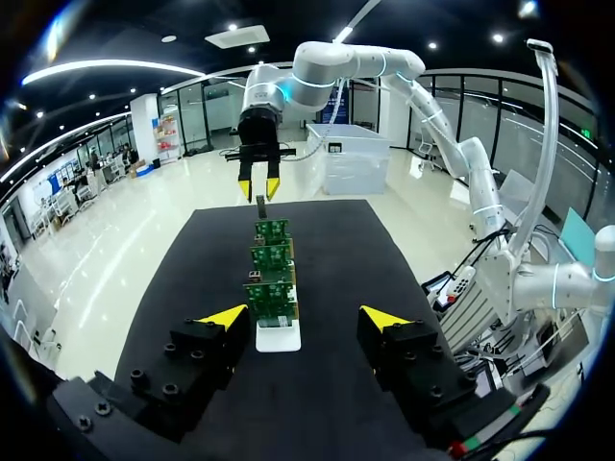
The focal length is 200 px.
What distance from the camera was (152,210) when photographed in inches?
94.69

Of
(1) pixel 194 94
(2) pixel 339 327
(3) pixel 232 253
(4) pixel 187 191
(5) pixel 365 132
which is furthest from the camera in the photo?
(1) pixel 194 94

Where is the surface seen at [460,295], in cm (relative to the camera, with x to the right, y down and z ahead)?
(56.0, 22.8, 57.1)

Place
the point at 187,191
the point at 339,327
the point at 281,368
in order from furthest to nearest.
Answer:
1. the point at 187,191
2. the point at 339,327
3. the point at 281,368

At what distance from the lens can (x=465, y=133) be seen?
2.94 metres

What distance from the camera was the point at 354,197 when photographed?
100.66 inches

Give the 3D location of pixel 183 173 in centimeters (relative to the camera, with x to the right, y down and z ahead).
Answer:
(-280.8, -134.4, 371.3)

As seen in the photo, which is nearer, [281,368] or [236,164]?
[281,368]

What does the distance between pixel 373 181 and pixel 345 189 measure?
399 millimetres

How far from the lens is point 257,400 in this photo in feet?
0.76

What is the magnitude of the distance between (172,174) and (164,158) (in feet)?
5.04

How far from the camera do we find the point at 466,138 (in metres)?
2.96

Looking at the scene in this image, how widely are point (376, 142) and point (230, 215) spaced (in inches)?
84.49

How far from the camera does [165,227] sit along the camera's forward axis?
6.728 ft

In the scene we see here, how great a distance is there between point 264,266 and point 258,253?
31mm

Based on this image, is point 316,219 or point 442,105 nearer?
point 316,219

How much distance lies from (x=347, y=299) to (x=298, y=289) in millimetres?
108

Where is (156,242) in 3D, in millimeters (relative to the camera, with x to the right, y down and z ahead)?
(-1741, 98, 1813)

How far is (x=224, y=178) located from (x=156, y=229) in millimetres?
1591

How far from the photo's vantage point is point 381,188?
260.5 cm

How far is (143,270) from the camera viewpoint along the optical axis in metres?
1.46

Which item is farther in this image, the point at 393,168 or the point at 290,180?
the point at 393,168

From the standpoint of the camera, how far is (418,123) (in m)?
4.37
